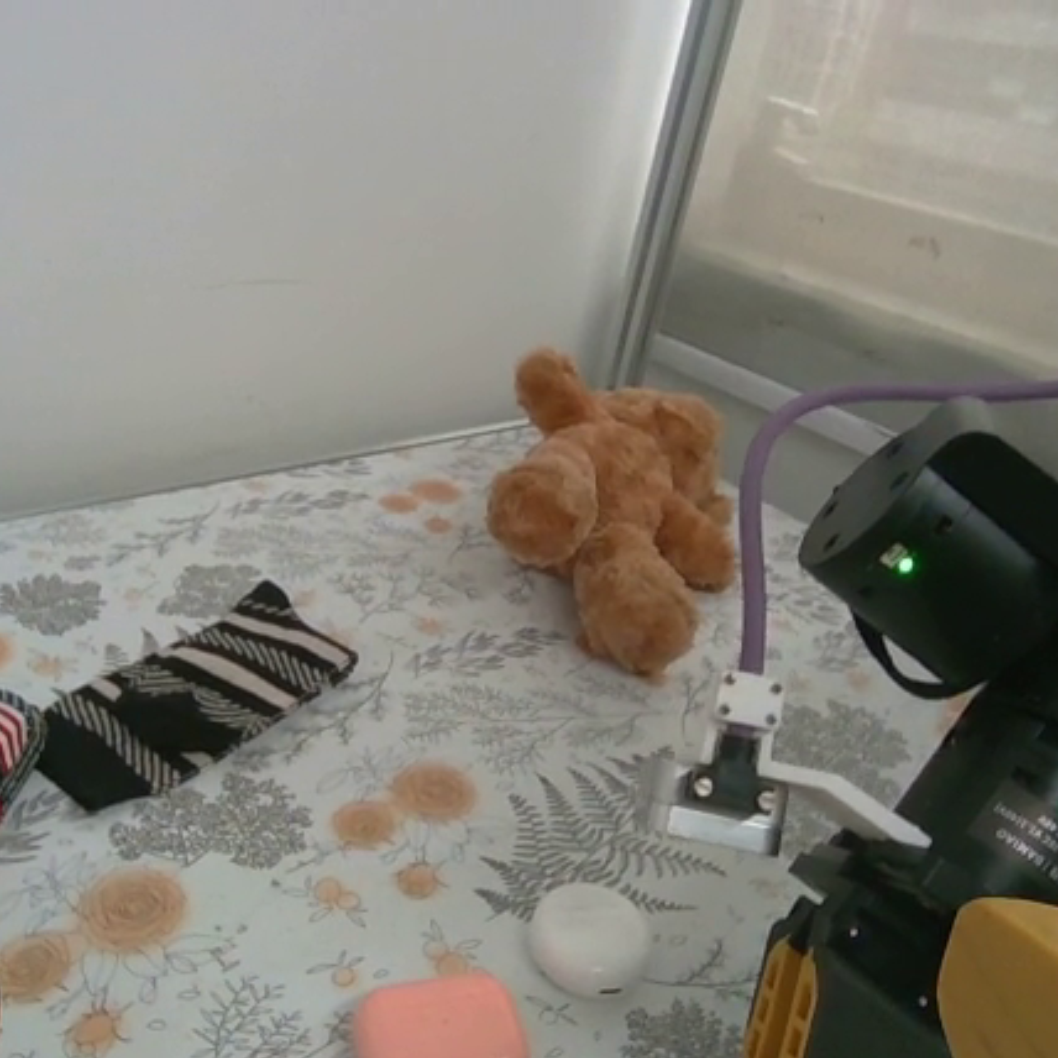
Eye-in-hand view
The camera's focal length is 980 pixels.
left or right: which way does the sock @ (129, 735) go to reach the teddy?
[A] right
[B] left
A
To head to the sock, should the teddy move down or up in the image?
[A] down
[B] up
A
